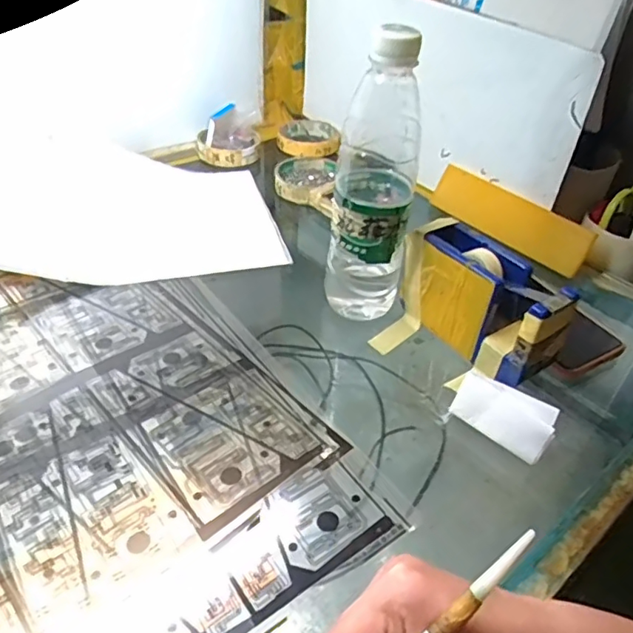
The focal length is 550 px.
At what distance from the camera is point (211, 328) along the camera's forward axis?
0.466m

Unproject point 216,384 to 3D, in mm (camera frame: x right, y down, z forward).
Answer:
(-76, 52, 415)

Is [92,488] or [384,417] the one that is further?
[384,417]

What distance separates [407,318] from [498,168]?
0.782 feet

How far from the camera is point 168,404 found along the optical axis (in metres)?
0.398

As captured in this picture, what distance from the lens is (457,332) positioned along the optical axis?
0.450 meters

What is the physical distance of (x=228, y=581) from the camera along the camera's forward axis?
0.990ft

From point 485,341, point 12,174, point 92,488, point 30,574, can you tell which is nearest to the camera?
point 30,574

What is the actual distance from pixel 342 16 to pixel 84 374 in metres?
0.555

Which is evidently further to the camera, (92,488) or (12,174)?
(12,174)

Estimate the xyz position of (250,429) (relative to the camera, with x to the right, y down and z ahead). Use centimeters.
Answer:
(-4.6, 7.9, 38.4)

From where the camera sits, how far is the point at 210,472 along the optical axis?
35.5 cm

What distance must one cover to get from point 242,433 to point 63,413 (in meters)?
0.128

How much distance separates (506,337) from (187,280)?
0.289 meters

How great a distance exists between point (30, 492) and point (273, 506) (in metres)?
0.151

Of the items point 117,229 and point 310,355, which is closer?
point 117,229

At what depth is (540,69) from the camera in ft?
1.667

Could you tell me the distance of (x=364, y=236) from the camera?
42.3 cm

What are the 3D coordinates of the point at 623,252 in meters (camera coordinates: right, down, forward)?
(0.314, -0.066, 0.564)

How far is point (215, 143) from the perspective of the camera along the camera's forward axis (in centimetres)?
71.7

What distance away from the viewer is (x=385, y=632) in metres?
0.237

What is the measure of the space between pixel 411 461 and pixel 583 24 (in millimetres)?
478

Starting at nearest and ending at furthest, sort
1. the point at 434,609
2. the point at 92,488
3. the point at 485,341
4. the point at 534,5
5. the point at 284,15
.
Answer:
the point at 434,609, the point at 92,488, the point at 485,341, the point at 534,5, the point at 284,15
